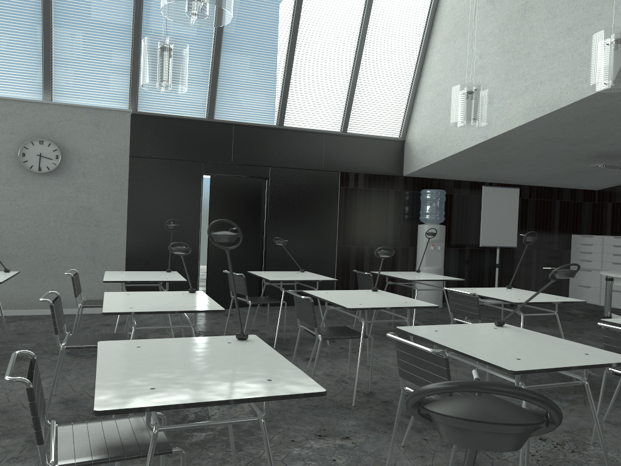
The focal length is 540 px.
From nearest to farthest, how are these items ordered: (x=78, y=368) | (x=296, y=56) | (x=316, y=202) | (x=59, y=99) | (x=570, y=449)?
(x=570, y=449) < (x=78, y=368) < (x=59, y=99) < (x=296, y=56) < (x=316, y=202)

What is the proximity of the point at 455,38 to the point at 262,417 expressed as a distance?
670 cm

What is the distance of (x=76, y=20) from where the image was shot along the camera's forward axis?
6396 millimetres

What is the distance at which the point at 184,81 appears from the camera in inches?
170

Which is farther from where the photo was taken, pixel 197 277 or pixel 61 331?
pixel 197 277

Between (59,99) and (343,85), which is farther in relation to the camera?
(343,85)

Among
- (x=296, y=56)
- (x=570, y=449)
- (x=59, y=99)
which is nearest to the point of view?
(x=570, y=449)

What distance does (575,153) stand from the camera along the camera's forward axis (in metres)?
7.24

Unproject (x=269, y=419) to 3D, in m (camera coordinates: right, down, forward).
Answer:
(-0.25, 1.14, 3.27)

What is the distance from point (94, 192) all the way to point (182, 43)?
2975 millimetres

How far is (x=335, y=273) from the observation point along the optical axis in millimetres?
7977

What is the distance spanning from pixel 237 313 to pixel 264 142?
5.41 metres

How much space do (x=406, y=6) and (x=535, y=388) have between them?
6.61m

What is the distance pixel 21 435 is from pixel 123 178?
167 inches

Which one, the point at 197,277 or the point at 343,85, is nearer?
the point at 197,277

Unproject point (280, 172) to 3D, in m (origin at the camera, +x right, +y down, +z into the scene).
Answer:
(-0.43, -0.87, 7.63)

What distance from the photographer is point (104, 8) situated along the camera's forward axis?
254 inches

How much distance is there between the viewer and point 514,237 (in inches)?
338

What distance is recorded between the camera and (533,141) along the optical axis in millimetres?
6639

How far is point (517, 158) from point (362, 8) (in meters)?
2.97

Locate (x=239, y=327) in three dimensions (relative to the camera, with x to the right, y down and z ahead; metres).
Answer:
(-0.32, 0.42, 2.41)

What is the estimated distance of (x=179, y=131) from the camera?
7.12 meters

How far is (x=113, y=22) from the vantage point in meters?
6.53
